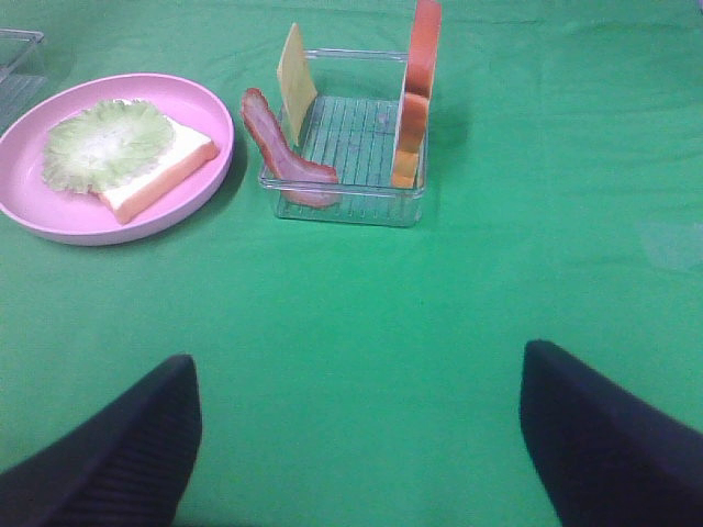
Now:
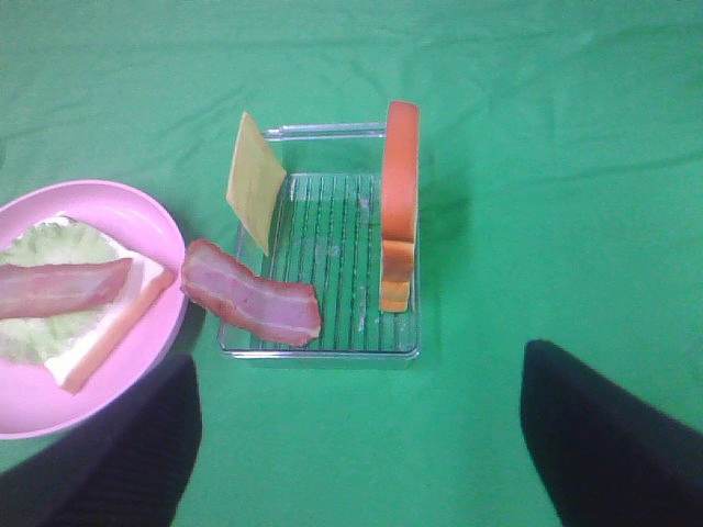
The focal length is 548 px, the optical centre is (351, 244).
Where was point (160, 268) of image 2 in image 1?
[209, 139]
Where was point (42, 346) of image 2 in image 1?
[103, 180]
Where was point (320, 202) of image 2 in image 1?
[344, 116]
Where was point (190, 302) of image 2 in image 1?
[228, 173]
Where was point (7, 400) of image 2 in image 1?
[63, 223]
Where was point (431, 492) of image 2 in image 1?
[424, 311]
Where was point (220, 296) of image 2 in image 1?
[264, 141]
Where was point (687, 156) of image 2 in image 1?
[646, 107]
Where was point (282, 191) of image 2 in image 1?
[313, 105]
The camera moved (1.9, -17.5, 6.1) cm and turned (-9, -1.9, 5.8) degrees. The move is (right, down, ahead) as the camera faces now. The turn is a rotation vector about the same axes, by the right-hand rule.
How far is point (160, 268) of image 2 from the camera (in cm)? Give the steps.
Same point in image 1: (209, 139)
Lens distortion: small
Corrected for the turn = (209, 139) rotated by (9, 1.9, -5.8) degrees = (208, 62)
Parallax in y = 62 - 268 = -206 px
Pixels from centre = 62 - 244 = -182 px
Depth = (focal length × move down - pixels from centre × move ahead) / parallax = (548 × (-17.5) - (-182) × 6.1) / (-206) = (-9590 - (-1110.2)) / (-206) = -8479.8 / (-206) = 41.2 cm
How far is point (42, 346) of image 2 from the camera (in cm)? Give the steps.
Same point in image 1: (103, 180)
Lens distortion: small
Corrected for the turn = (103, 180) rotated by (9, 1.9, -5.8) degrees = (109, 117)
Parallax in y = 117 - 346 = -229 px
Pixels from centre = 117 - 244 = -127 px
Depth = (focal length × move down - pixels from centre × move ahead) / parallax = (548 × (-17.5) - (-127) × 6.1) / (-229) = (-9590 - (-774.7)) / (-229) = -8815.3 / (-229) = 38.5 cm
